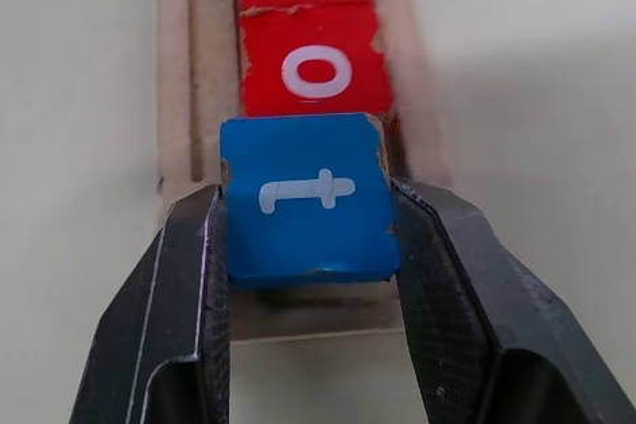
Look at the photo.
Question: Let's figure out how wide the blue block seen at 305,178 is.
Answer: 0.029 meters

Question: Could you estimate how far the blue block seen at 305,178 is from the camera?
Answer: 0.095 meters

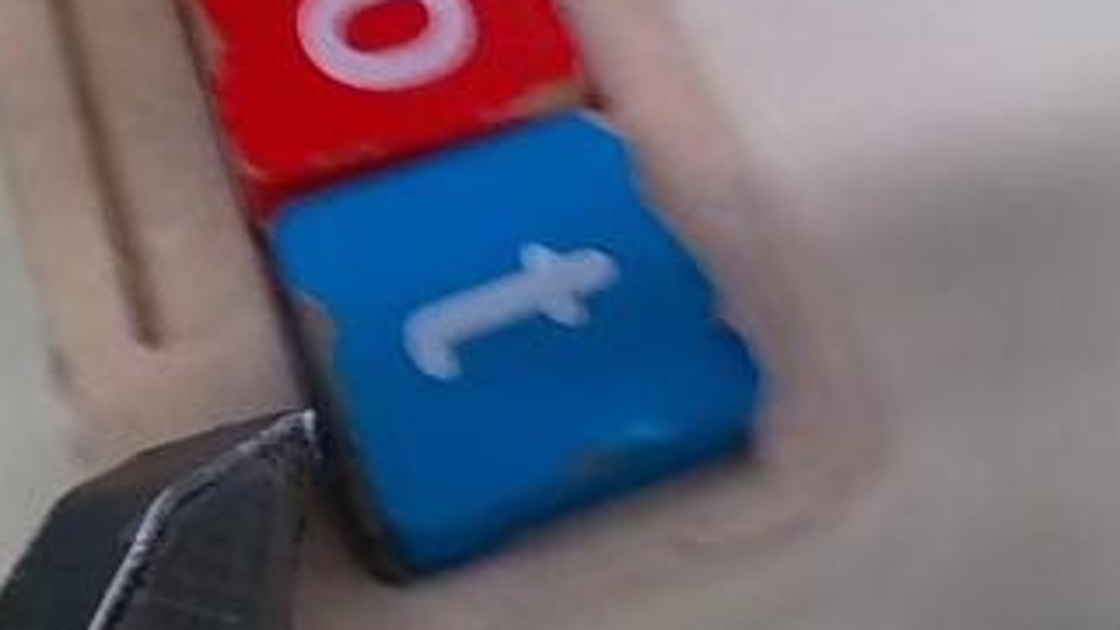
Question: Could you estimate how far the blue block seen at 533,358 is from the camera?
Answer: 0.104 meters

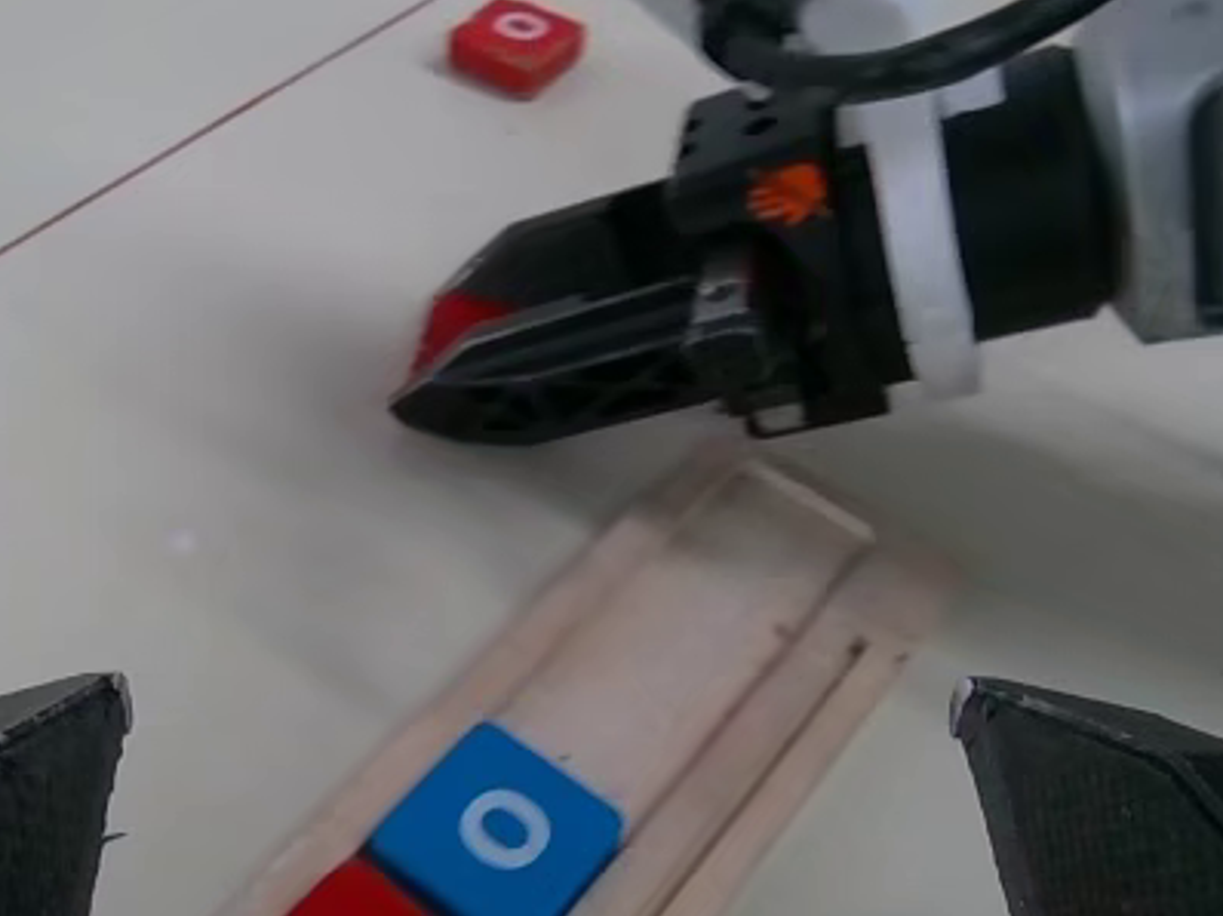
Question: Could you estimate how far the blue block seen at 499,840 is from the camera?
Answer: 0.195 meters

